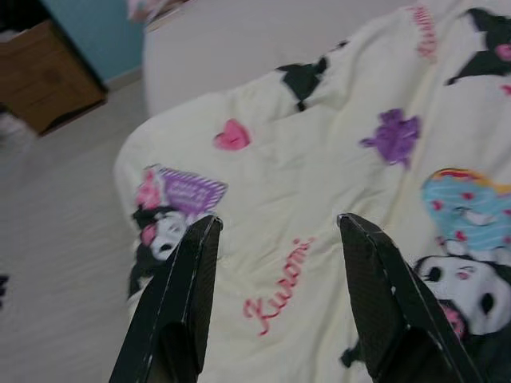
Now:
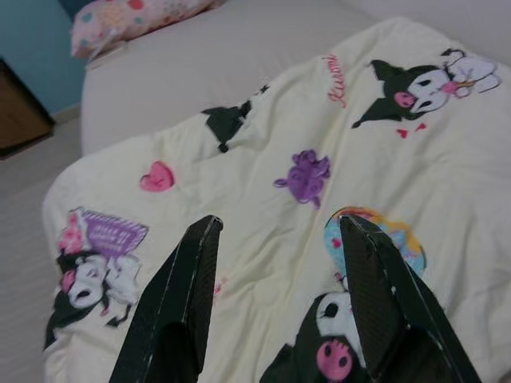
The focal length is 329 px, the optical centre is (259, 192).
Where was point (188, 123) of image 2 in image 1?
[261, 80]
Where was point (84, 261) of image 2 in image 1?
[164, 216]
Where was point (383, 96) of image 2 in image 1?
[484, 48]
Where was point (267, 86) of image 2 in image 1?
[346, 41]
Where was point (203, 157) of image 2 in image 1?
[280, 115]
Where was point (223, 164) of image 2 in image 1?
[300, 123]
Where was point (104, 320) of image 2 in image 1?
hidden
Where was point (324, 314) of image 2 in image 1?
[428, 278]
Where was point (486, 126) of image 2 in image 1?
out of view
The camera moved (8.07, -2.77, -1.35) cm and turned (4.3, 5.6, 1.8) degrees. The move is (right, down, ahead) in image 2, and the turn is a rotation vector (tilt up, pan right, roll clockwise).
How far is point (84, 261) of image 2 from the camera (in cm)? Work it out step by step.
In image 1: (164, 216)
Lens distortion: small
Without the rotation = (164, 216) rotated by (-4.3, -5.6, -1.8) degrees = (128, 246)
Shift in x = 128 − 84 = 44 px
Pixels from centre = 128 − 259 = -131 px
Depth = (focal length × move right − pixels from centre × move ahead) / shift = (329 × 8.07 − (-131) × (-1.35)) / 44 = (2655.03 − 176.85) / 44 = 2478.18 / 44 = 56.3 cm
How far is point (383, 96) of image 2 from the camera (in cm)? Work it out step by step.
In image 1: (484, 48)
Lens distortion: small
Without the rotation = (484, 48) rotated by (-4.3, -5.6, -1.8) degrees = (430, 78)
Shift in x = 430 − 383 = 47 px
Pixels from centre = 430 − 259 = 171 px
Depth = (focal length × move right − pixels from centre × move ahead) / shift = (329 × 8.07 − 171 × (-1.35)) / 47 = (2655.03 − (-230.85)) / 47 = 2885.88 / 47 = 61.4 cm
